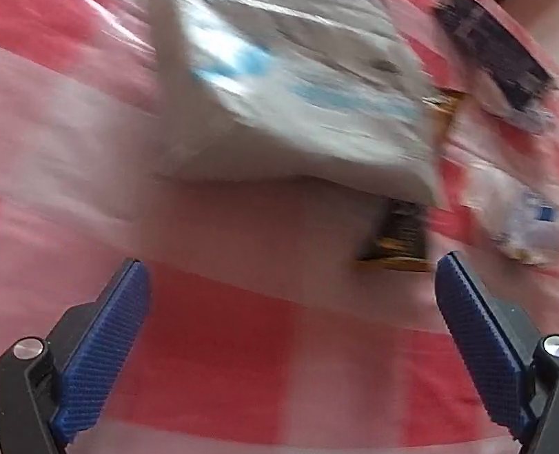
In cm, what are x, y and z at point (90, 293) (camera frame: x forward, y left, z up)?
(12.2, 5.8, -2.2)

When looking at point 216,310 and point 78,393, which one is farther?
point 216,310

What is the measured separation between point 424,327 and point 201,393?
0.352 ft

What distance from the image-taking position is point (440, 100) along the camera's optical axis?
23.7 centimetres

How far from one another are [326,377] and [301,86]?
0.113 m

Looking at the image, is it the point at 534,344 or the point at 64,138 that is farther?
the point at 64,138

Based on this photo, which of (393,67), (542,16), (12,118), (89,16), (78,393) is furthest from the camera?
(542,16)

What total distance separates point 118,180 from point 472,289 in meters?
0.116

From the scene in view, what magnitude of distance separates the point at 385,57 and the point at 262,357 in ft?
0.491

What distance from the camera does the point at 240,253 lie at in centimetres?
15.4

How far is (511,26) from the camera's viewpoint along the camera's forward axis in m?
0.457

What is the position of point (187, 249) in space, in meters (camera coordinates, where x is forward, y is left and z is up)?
(0.144, 0.032, -0.008)

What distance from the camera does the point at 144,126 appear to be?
0.151 meters

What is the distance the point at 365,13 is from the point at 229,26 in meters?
0.101

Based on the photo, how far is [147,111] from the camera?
154 millimetres

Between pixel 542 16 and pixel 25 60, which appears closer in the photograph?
pixel 25 60

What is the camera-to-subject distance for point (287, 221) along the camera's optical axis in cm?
16.9

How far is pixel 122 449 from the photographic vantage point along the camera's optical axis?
10.9 cm

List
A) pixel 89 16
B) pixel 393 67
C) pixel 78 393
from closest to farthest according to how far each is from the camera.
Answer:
pixel 78 393
pixel 89 16
pixel 393 67

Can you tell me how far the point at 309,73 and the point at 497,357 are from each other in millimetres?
132

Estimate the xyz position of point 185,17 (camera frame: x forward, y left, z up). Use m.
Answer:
(0.145, 0.037, 0.079)

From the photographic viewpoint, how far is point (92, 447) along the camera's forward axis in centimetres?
10.5

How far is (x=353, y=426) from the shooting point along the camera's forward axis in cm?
15.0
